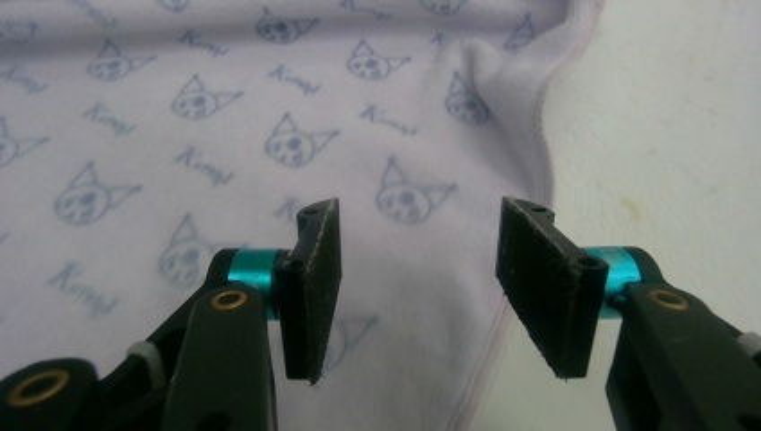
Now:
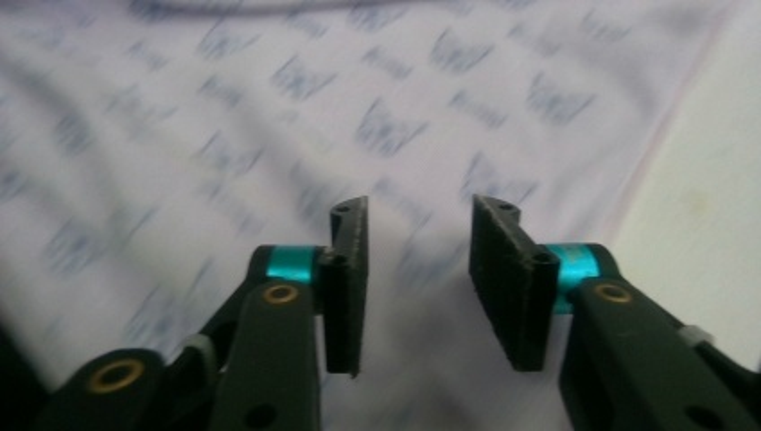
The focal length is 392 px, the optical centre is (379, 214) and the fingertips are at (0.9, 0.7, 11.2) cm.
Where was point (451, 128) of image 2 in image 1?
[364, 137]
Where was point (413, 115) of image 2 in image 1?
[324, 127]
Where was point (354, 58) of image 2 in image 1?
[261, 74]
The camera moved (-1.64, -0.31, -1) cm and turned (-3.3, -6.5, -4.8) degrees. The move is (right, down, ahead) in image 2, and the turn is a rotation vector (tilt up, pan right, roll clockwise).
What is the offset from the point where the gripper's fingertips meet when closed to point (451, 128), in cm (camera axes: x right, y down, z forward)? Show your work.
Same point in image 1: (364, 137)
Lens distortion: small
With the camera's turn undone = (364, 137) rotated by (3.3, 6.5, 4.8) degrees = (416, 114)
Parallax in x = 416 - 451 = -35 px
Pixels from centre = 416 - 379 = 37 px
Depth = (focal length * move right - pixels from centre * move ahead) / parallax = (392 * (-1.64) - 37 * (-1)) / (-35) = (-642.88 - (-37)) / (-35) = -605.88 / (-35) = 17.3 cm
Right of the camera = (x - centre x) * depth / focal length = (451 - 379) * 17.3 / 392 = 3.2 cm
Down from the camera = (y - centre y) * depth / focal length = (128 - 214) * 17.3 / 392 = -3.8 cm
From the fingertips = (right, down, depth) - fingertips = (3.2, -3.8, 17.3) - (0.9, 0.7, 11.2) = (2.3, -4.5, 6.1) cm
Is that point where the fingertips would close? no
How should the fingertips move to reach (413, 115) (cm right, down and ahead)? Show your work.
Same point in image 1: (324, 127)
Lens distortion: small
With the camera's turn undone = (324, 127) rotated by (3.3, 6.5, 4.8) degrees = (377, 101)
Parallax in x = 377 - 413 = -36 px
Pixels from centre = 377 - 379 = -2 px
Depth = (focal length * move right - pixels from centre * move ahead) / parallax = (392 * (-1.64) - (-2) * (-1)) / (-36) = (-642.88 - 2) / (-36) = -644.88 / (-36) = 17.9 cm
Right of the camera = (x - centre x) * depth / focal length = (413 - 379) * 17.9 / 392 = 1.6 cm
Down from the camera = (y - centre y) * depth / focal length = (115 - 214) * 17.9 / 392 = -4.5 cm
From the fingertips = (right, down, depth) - fingertips = (1.6, -4.5, 17.9) - (0.9, 0.7, 11.2) = (0.7, -5.2, 6.7) cm
Is that point where the fingertips would close? no
